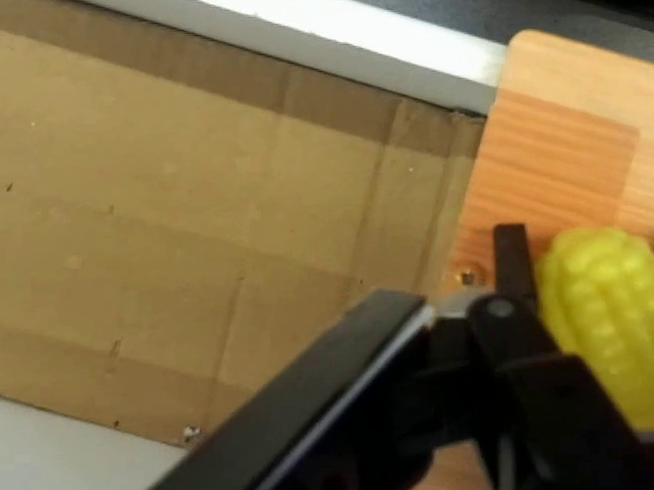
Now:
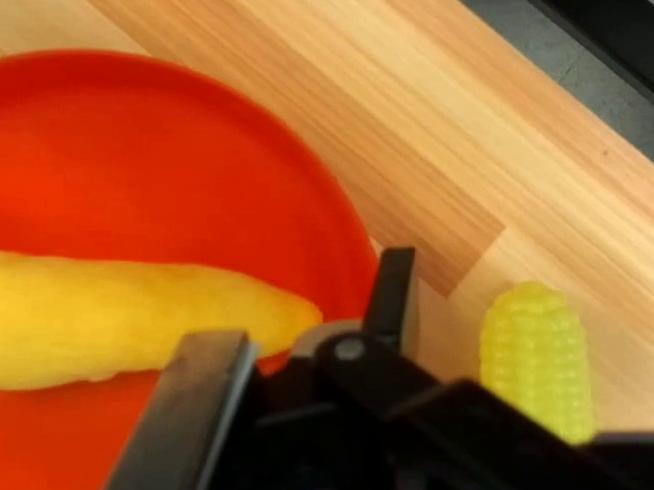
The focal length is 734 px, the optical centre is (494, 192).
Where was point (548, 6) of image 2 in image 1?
out of view
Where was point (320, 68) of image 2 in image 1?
out of view
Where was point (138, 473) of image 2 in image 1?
on the gripper
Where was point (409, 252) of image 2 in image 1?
on the gripper
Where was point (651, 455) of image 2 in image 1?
on the gripper
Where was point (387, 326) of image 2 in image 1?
on the gripper
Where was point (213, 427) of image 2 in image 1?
on the gripper
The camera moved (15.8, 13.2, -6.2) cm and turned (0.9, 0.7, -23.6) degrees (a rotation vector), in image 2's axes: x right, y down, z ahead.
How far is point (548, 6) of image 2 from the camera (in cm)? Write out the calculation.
Same point in image 1: out of view, so can't triangulate
Depth: about 81.1 cm
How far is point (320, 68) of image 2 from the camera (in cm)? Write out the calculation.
Same point in image 1: out of view, so can't triangulate
Depth: about 24.7 cm
